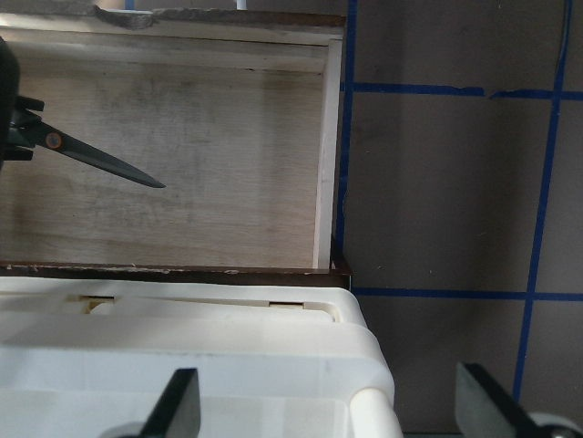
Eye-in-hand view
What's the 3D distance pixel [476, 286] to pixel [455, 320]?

roughly 2.0 inches

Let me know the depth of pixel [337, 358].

roughly 7.5 inches

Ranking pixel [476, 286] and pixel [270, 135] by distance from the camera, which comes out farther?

pixel [476, 286]

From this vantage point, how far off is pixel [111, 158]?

roughly 11.6 inches

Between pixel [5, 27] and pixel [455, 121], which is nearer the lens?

pixel [5, 27]

